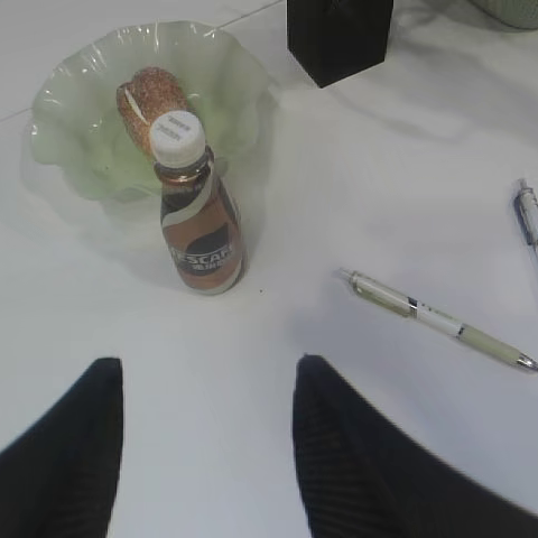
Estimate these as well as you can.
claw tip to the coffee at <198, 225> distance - 246 mm
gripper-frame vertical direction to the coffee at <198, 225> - down
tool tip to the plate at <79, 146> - 438 mm
